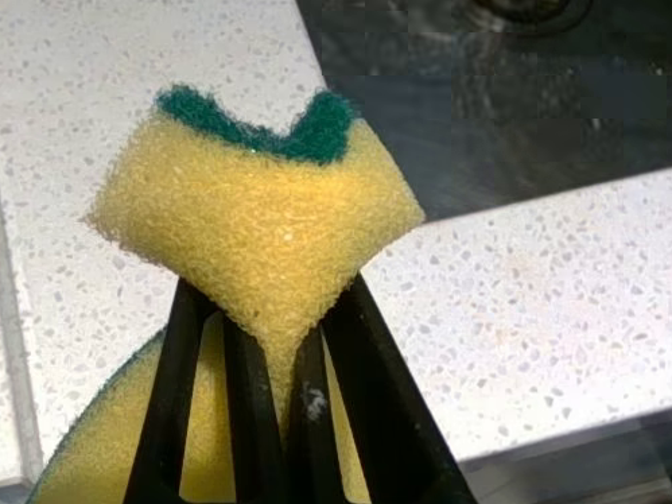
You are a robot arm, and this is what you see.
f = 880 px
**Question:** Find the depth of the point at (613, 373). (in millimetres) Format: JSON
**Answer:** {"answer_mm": 360}

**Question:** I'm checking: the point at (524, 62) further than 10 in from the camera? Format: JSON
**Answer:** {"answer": true}

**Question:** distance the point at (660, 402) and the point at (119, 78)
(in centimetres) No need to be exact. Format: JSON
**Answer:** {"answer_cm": 26}

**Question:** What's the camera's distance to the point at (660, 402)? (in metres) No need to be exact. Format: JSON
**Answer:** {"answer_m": 0.36}

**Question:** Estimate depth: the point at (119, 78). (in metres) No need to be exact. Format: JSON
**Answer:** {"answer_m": 0.39}

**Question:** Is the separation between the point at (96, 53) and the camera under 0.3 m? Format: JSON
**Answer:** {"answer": false}

